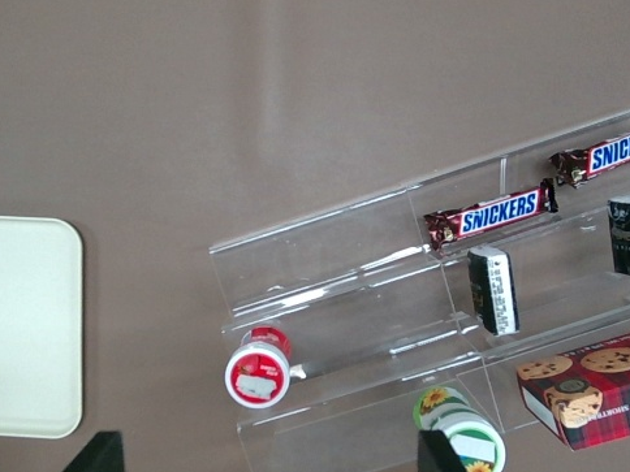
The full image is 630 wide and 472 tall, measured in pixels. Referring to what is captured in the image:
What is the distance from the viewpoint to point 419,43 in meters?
0.561

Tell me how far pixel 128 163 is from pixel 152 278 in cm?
13.0

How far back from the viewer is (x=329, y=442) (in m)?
0.491

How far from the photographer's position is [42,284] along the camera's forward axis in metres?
0.577

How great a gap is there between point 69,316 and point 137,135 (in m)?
0.217

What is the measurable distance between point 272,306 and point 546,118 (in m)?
0.356

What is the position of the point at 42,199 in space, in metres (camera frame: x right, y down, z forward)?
(-0.302, -0.040, 0.573)

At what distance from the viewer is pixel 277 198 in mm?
567

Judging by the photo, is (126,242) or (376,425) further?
(126,242)

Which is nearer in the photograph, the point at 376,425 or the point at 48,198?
the point at 376,425

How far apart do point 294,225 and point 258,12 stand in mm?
229

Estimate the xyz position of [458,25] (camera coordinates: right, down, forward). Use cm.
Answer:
(15.2, -22.2, 56.0)

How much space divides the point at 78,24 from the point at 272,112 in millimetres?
226

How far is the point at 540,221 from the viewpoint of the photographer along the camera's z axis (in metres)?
0.539

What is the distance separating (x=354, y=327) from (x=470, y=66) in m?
0.307

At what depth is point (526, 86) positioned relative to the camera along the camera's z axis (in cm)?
56.2

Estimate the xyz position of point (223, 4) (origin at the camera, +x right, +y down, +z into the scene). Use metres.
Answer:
(-0.097, -0.244, 0.558)

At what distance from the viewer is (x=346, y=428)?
49.1 cm

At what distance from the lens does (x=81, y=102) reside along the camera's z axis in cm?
56.6

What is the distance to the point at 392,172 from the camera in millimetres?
565
